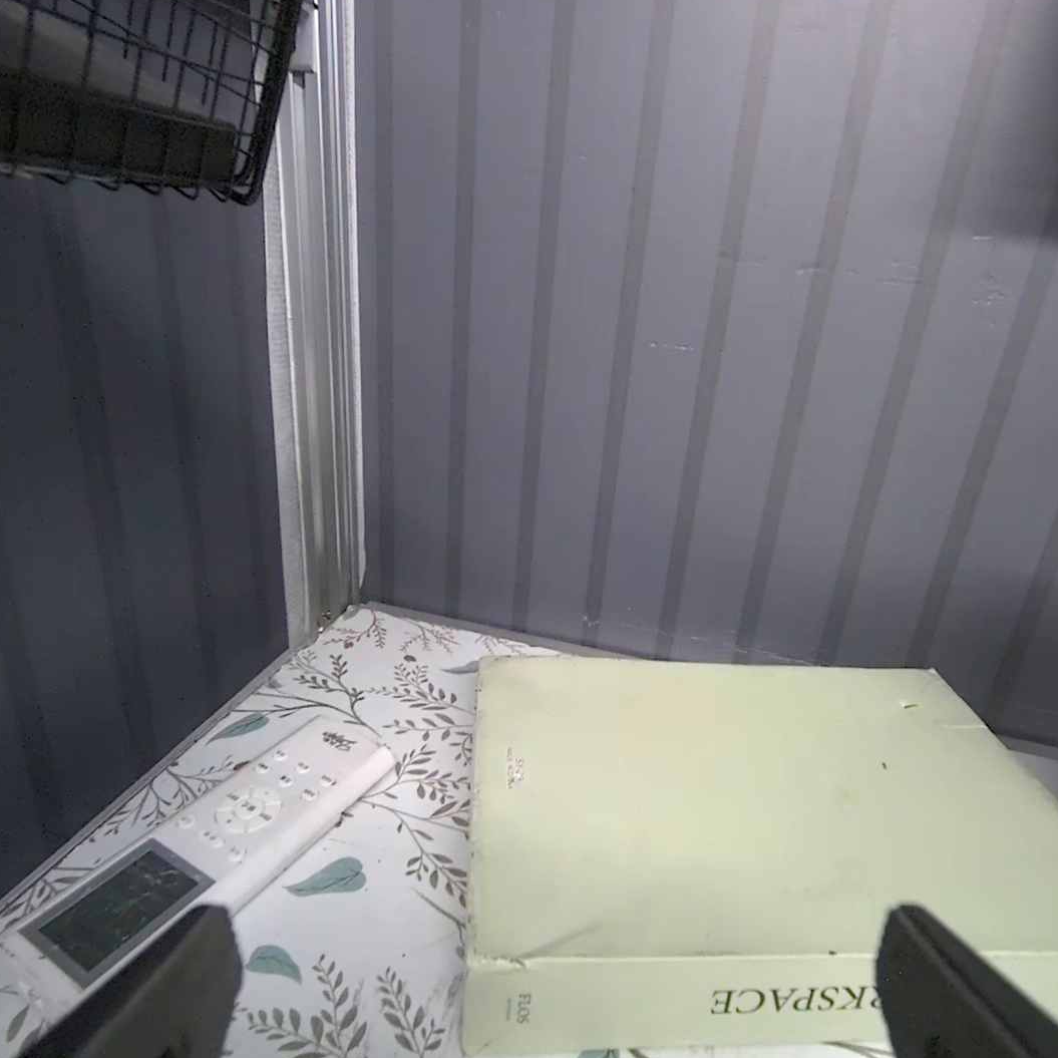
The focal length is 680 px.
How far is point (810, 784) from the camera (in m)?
0.309
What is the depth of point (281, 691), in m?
0.402
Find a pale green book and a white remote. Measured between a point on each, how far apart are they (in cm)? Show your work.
Pale green book: at (711, 813), depth ≈ 28.7 cm
White remote: at (224, 846), depth ≈ 27.9 cm
Offset across the image ≈ 20.4 cm
Depth offset = 28.7 − 27.9 = 0.8 cm
Total distance = √(offset across the image² + depth offset²) = √(20.4² + 0.8²) = 20.4 cm
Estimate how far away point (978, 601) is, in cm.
44.2
